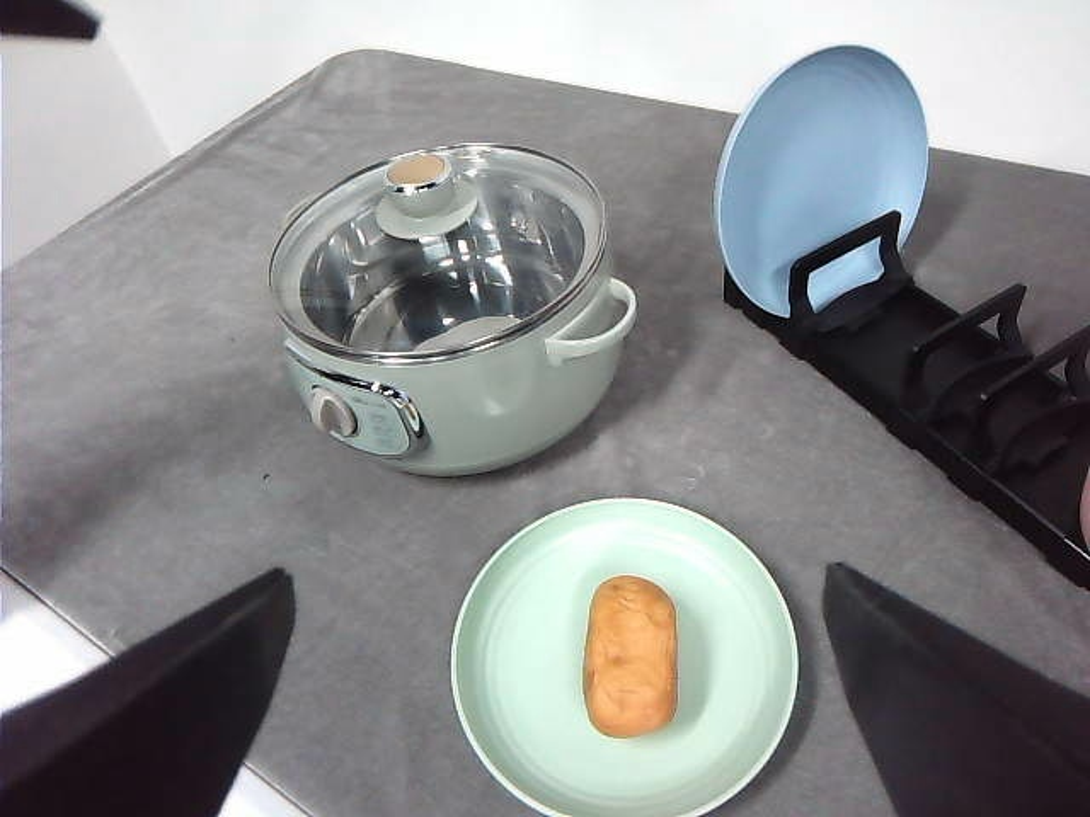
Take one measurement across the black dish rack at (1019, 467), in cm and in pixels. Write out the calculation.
Real span ≈ 13.1 cm
Opposite edges: (901, 438), (1024, 286)
Span in the image = √((1024 - 901)² + (438 - 286)²) = 196 px
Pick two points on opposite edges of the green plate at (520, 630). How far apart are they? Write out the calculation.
Real span ≈ 19.9 cm
Opposite edges: (452, 657), (796, 657)
Span in the image = 796 - 452 = 344 px
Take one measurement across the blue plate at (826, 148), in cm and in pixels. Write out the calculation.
Real span ≈ 18.8 cm
Opposite edges: (719, 235), (920, 106)
Span in the image = √((920 - 719)² + (235 - 106)²) = 239 px
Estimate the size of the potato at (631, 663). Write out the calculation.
Real span ≈ 8.7 cm
Opposite edges: (631, 576), (631, 736)
Span in the image = 736 - 576 = 160 px
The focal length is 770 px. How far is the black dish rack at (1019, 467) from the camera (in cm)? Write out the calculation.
Depth = focal length × real span / span in the image = 770 × 13.1 / 196 = 51.5 cm
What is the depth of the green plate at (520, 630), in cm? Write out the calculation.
Depth = focal length × real span / span in the image = 770 × 19.9 / 344 = 44.5 cm
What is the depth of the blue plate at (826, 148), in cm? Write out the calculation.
Depth = focal length × real span / span in the image = 770 × 18.8 / 239 = 60.6 cm
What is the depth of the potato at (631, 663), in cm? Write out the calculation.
Depth = focal length × real span / span in the image = 770 × 8.7 / 160 = 41.9 cm
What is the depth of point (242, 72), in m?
1.30
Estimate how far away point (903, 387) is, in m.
0.54
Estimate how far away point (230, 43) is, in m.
1.26
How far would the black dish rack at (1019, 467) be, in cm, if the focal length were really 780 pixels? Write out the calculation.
Depth = focal length × real span / span in the image = 780 × 13.1 / 196 = 52.1 cm
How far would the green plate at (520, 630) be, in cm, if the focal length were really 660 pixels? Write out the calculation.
Depth = focal length × real span / span in the image = 660 × 19.9 / 344 = 38.2 cm
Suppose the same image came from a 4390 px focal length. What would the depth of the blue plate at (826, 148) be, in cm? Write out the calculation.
Depth = focal length × real span / span in the image = 4390 × 18.8 / 239 = 345.3 cm
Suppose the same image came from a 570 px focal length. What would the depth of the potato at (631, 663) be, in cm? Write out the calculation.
Depth = focal length × real span / span in the image = 570 × 8.7 / 160 = 31.0 cm
